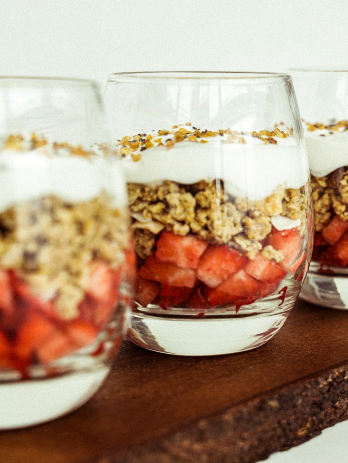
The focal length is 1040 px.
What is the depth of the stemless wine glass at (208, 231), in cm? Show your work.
Edges: (208, 71), (208, 356)
True span ≈ 10.8 cm
Apparent span = 356 − 71 = 285 px
Distance = focal length × true span ÷ apparent span = 1040 × 10.8 ÷ 285 = 39.4 cm
